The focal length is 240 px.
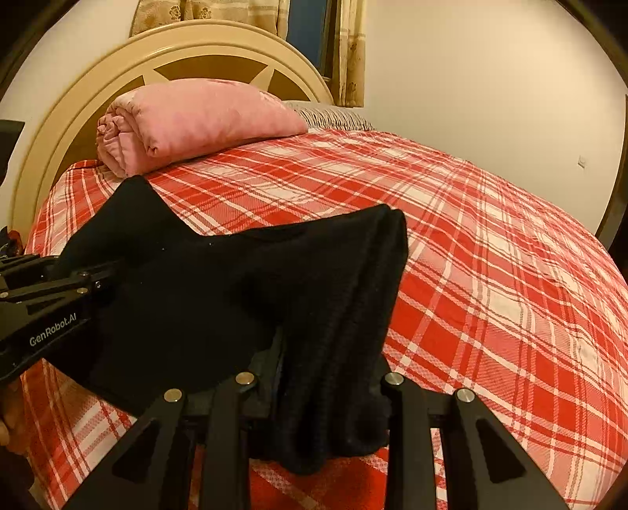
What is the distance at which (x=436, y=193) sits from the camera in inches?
16.68

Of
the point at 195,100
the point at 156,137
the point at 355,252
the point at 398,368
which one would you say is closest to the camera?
the point at 355,252

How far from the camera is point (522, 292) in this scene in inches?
8.88

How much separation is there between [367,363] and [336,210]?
254 millimetres

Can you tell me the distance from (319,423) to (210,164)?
512 millimetres

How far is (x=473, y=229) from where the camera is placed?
0.336m

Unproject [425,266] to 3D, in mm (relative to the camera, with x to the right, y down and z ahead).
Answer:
(116, -4, 239)

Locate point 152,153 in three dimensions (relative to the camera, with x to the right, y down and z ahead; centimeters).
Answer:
(-31.3, -22.1, 34.2)

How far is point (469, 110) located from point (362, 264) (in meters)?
1.950

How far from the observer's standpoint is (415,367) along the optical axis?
0.487 feet

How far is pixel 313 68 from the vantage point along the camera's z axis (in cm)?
108.3

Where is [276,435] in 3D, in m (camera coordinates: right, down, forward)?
(-0.014, 0.058, 0.069)

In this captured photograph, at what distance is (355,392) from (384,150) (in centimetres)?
77.1

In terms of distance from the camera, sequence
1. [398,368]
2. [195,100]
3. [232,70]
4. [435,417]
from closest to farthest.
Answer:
[435,417] → [398,368] → [195,100] → [232,70]

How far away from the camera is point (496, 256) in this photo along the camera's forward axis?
28.4cm

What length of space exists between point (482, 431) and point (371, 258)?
9.2 centimetres

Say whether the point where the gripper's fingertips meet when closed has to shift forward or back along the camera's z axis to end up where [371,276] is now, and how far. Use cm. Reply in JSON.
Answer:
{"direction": "back", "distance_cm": 1.9}

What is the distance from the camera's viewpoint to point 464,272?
0.243 meters

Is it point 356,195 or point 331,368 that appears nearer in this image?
point 331,368

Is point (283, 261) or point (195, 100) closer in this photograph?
point (283, 261)

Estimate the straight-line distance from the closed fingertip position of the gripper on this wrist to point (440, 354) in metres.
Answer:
0.102

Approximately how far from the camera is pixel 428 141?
1441 mm

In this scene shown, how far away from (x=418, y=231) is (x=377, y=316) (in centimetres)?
23.5

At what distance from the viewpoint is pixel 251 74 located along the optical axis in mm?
844

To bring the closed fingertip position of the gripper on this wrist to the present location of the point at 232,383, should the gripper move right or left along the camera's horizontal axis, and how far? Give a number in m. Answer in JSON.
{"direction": "left", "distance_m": 0.030}

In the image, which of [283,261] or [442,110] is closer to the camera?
[283,261]

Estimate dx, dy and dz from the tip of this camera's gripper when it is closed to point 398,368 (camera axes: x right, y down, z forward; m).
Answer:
(0.054, 0.030, 0.017)
